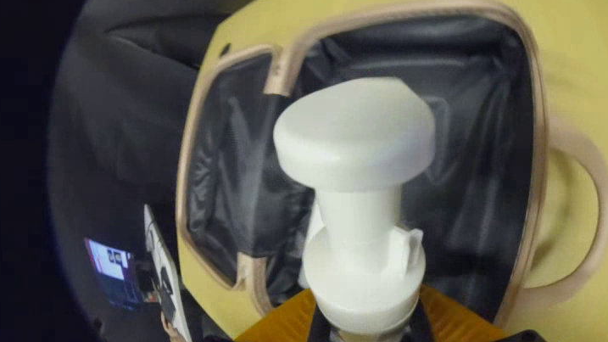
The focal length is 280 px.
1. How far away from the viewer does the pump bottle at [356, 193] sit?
2.4 in
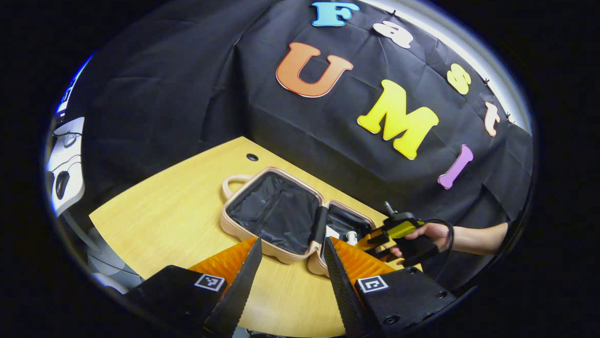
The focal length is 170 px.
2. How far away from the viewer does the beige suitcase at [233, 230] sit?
11.2 in
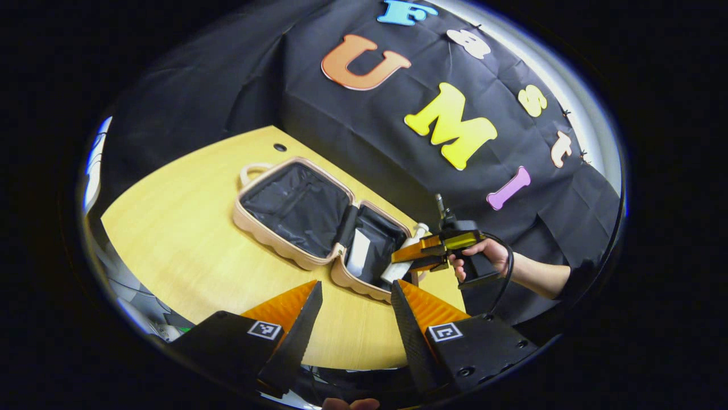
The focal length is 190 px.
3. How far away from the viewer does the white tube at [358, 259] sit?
16.2 in
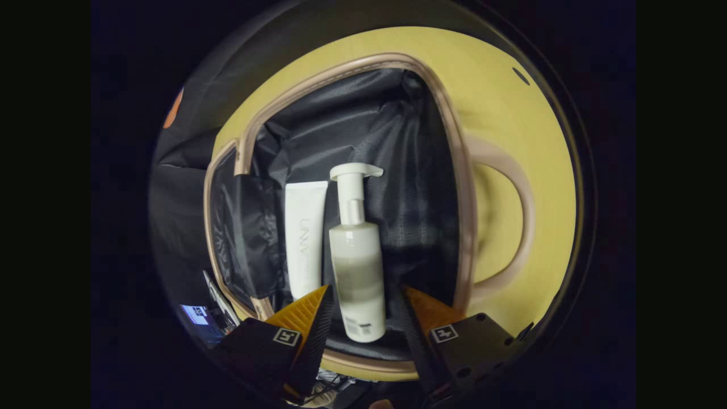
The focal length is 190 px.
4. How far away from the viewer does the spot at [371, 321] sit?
5.2 in
